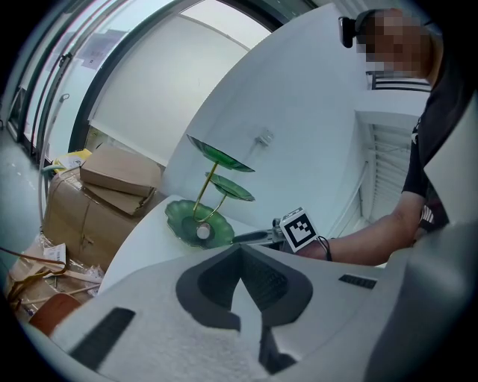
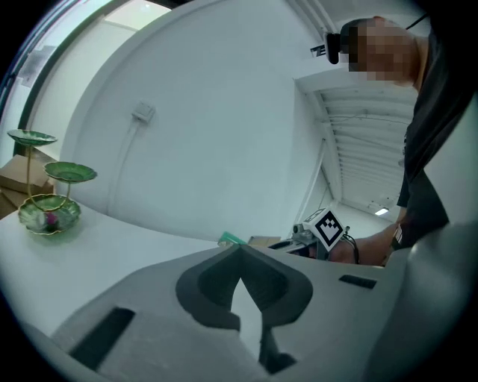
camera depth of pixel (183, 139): 0.521 metres
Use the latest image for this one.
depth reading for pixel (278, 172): 1.020 metres
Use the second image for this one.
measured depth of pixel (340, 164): 2.154 metres
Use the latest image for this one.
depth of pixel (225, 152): 0.675 metres
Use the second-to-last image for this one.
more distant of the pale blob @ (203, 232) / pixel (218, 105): pixel (218, 105)
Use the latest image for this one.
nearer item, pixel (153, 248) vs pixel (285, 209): pixel (153, 248)
